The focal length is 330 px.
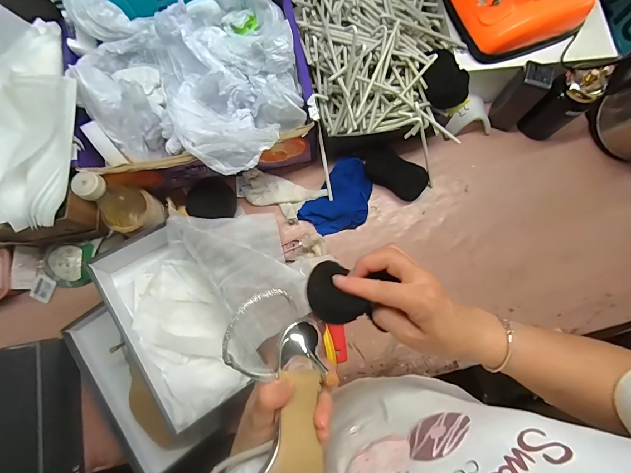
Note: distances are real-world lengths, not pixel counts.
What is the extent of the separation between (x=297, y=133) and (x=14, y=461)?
2.033 ft

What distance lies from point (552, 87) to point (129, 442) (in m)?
0.950

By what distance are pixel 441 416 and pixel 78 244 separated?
2.233 ft

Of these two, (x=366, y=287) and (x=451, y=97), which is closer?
(x=366, y=287)

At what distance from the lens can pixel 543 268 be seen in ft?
2.055

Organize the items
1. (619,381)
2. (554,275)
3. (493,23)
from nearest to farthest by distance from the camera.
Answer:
1. (619,381)
2. (493,23)
3. (554,275)

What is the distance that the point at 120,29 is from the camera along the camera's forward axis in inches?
21.64

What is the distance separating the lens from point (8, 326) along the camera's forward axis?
2.061 ft

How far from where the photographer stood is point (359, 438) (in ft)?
1.056

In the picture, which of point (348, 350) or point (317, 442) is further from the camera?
point (348, 350)

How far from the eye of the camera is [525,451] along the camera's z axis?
0.680ft

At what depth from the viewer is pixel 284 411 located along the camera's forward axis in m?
0.295

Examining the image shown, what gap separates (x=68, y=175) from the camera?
52.7 cm

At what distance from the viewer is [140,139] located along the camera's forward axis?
0.571 meters

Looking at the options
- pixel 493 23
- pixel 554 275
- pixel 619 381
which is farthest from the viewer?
pixel 554 275

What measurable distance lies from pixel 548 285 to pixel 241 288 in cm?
56.8

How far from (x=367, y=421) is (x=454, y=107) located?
515 mm

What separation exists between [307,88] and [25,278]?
0.630 m

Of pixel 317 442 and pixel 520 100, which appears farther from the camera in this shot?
pixel 520 100

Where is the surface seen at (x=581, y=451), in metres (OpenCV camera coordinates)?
(0.164, 0.133, 0.203)

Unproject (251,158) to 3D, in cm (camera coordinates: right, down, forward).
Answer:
(-10.1, -12.3, 51.7)

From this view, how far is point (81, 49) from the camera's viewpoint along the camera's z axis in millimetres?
568

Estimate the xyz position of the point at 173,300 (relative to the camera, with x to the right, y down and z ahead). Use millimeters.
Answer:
(-245, 110, 564)
